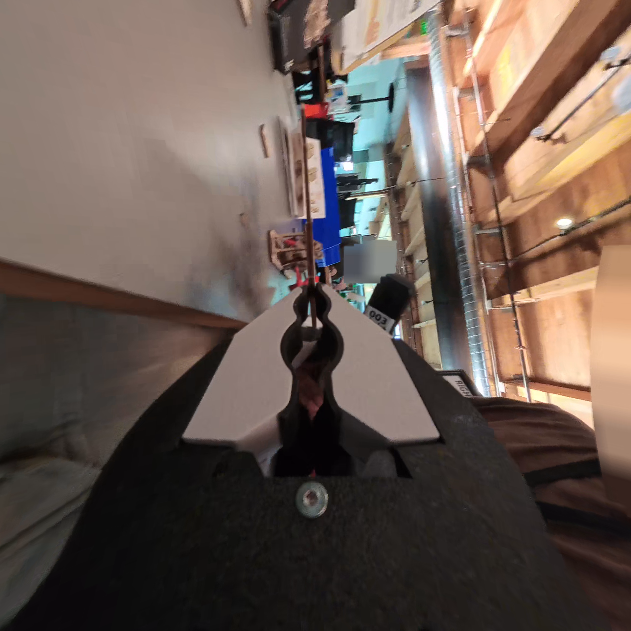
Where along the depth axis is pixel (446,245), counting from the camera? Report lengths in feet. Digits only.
15.1

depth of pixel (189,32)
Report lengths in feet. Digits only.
0.5

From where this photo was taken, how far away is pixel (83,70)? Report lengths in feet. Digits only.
0.3

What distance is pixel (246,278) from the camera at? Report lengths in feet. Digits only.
0.7

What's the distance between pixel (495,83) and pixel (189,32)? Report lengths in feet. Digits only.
19.6

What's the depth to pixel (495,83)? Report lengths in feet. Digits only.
13.5

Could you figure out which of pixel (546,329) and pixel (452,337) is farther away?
pixel (452,337)

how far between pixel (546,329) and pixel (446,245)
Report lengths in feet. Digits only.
6.4

